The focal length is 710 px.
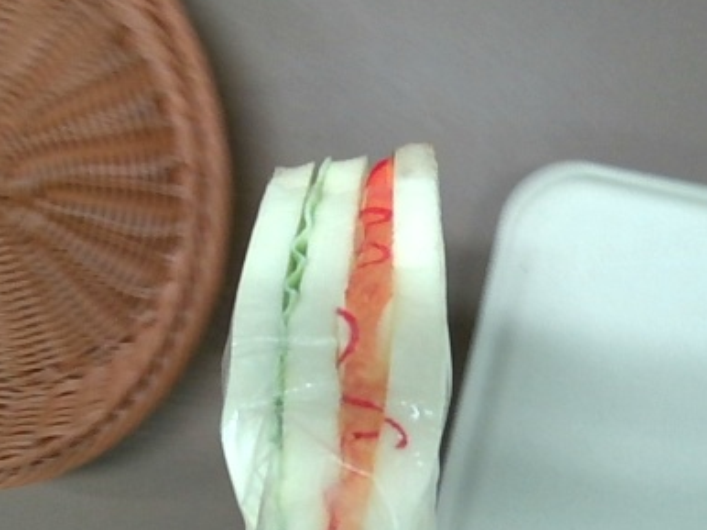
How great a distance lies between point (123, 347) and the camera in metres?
0.359

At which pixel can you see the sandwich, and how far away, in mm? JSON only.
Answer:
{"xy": [339, 389], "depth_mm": 139}

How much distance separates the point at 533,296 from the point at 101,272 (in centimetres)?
21.4

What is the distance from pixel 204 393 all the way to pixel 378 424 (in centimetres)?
25.5

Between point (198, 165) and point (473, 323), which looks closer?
point (198, 165)

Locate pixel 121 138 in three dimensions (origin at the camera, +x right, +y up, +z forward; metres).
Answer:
(-0.111, 0.060, 0.352)

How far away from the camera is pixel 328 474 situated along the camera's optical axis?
0.427ft

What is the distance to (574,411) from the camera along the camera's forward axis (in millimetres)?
342

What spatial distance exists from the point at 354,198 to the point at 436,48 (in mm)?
188

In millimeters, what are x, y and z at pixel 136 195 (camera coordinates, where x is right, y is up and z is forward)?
(-105, 33, 354)

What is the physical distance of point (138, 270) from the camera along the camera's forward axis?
0.358 metres

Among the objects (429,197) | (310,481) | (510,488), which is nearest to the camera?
(310,481)

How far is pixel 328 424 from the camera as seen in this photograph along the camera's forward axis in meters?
0.135

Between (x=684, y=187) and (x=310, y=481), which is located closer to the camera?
(x=310, y=481)

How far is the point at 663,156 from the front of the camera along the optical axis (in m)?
0.326

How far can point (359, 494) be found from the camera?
0.422 feet

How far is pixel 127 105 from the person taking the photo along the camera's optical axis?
13.77 inches

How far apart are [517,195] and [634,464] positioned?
145mm
